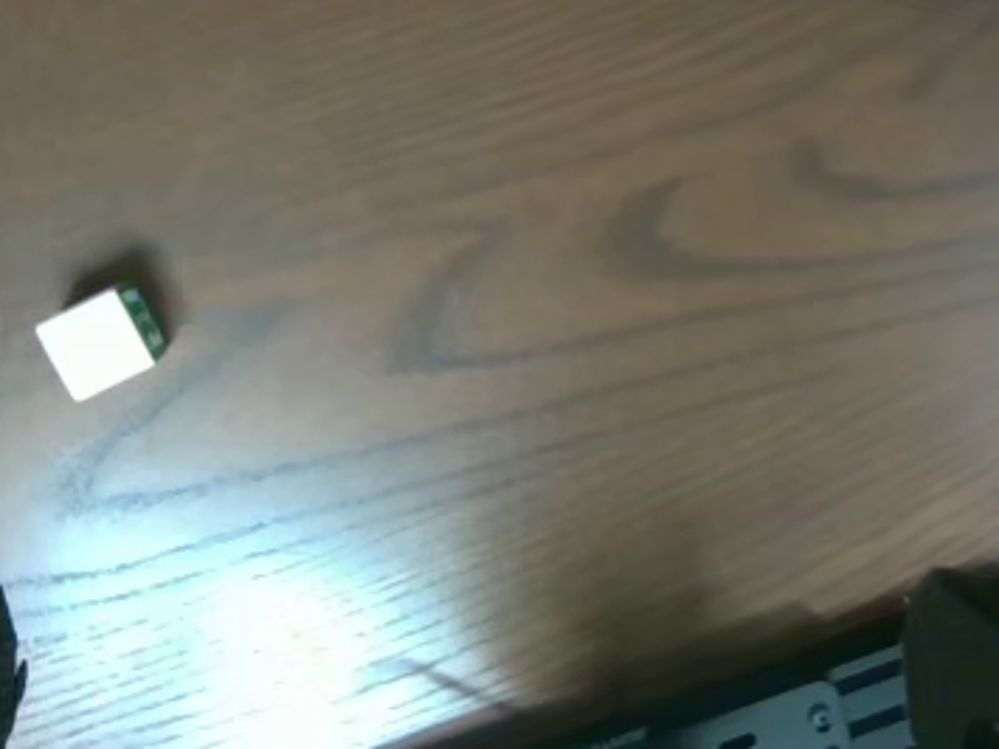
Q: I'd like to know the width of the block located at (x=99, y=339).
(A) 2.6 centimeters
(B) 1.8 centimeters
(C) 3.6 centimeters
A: C
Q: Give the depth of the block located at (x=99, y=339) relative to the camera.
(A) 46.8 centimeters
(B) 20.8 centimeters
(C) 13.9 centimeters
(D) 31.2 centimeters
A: D
